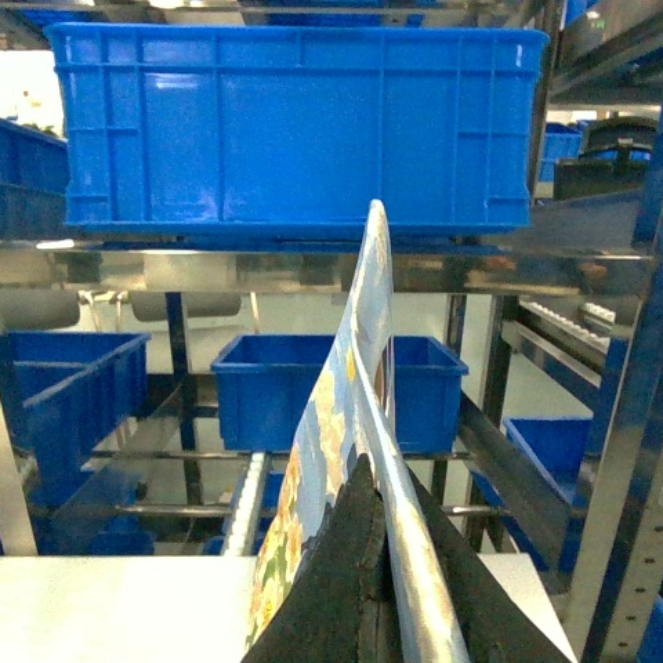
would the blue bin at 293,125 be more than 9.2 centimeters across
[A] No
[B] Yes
B
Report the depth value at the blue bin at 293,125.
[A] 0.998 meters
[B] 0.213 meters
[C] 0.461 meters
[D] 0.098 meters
C
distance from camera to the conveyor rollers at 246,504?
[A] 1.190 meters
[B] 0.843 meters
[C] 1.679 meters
B
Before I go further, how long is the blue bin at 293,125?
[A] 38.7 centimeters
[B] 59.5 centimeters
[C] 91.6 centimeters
A
